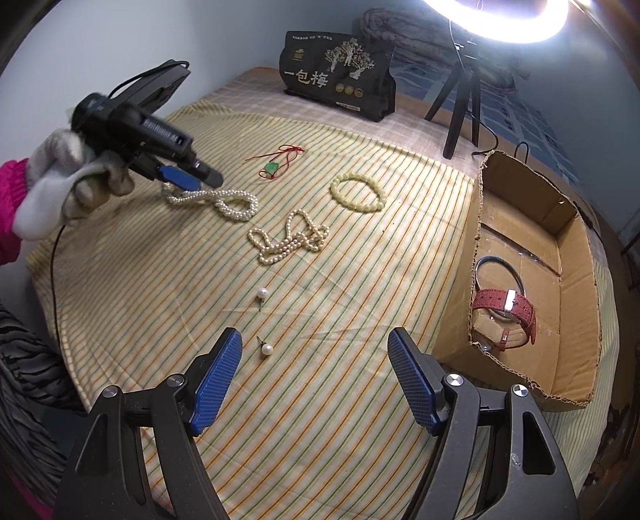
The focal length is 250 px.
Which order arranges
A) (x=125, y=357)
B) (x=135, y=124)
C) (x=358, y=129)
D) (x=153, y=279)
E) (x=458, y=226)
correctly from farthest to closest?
(x=358, y=129) > (x=458, y=226) > (x=153, y=279) > (x=125, y=357) > (x=135, y=124)

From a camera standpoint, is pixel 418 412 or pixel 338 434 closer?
pixel 418 412

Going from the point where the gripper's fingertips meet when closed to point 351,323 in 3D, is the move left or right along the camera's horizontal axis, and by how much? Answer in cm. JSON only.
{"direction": "right", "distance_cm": 2.7}

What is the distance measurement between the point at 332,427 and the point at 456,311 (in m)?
0.117

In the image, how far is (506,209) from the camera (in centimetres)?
23.9

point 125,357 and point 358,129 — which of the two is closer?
point 125,357

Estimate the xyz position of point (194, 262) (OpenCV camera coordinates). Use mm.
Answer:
(-115, -3, 215)

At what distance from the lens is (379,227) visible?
0.751ft

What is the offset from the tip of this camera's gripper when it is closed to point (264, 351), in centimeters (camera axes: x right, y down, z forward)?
(-3.9, 2.7, 4.3)

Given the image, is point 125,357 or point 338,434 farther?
point 125,357

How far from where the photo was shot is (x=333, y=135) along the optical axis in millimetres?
316

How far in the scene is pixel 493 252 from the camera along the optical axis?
20.9cm

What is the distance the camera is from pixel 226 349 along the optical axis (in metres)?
0.094

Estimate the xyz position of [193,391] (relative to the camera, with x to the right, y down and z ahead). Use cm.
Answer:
(-4.0, 4.2, 6.7)

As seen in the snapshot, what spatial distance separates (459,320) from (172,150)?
0.808 feet

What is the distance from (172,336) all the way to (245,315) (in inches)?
2.77

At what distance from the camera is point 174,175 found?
9.48 inches

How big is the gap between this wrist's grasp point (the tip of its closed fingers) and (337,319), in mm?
60

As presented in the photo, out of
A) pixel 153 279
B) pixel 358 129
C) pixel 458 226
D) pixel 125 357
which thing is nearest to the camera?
pixel 125 357

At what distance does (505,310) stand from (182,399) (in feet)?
0.589

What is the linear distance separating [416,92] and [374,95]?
0.297m

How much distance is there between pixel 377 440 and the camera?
138mm

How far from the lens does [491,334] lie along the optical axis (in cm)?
15.6

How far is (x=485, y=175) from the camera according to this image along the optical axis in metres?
0.246

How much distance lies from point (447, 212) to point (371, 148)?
0.135m

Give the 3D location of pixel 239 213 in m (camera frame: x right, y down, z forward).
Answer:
(-0.076, -0.053, 0.239)

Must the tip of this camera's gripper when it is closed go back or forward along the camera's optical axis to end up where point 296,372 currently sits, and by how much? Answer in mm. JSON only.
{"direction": "forward", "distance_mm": 37}
